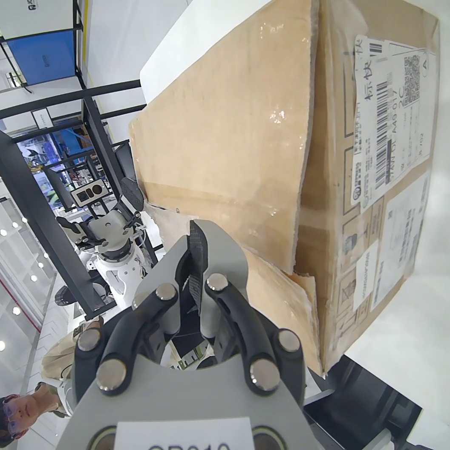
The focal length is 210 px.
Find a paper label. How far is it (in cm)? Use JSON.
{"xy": [396, 77], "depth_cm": 9.6}
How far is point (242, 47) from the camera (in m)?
0.095
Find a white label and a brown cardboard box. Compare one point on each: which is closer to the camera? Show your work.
White label: at (218, 433), depth ≈ 4.7 cm
Brown cardboard box: at (341, 241), depth ≈ 10.8 cm
Compare the depths: 4.7 < 10.8
Answer: white label
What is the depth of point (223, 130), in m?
0.127
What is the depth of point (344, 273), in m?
0.120
